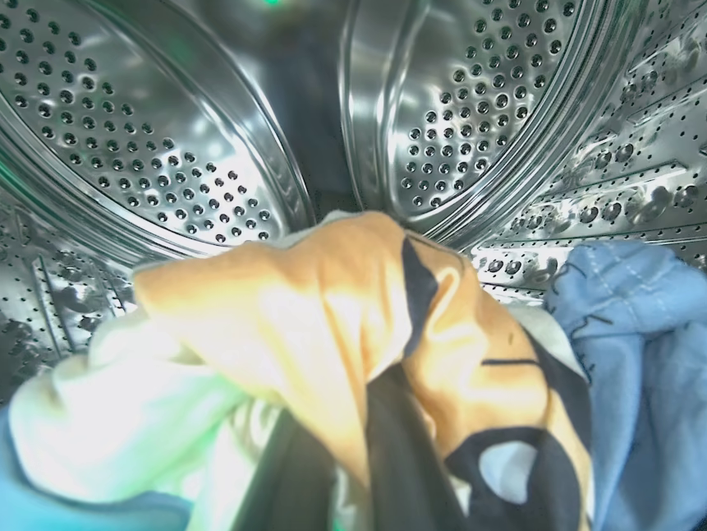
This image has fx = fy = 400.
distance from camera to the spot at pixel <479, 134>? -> 350 millimeters.
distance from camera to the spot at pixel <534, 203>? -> 345 millimeters.
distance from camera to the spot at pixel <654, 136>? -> 252 millimeters.
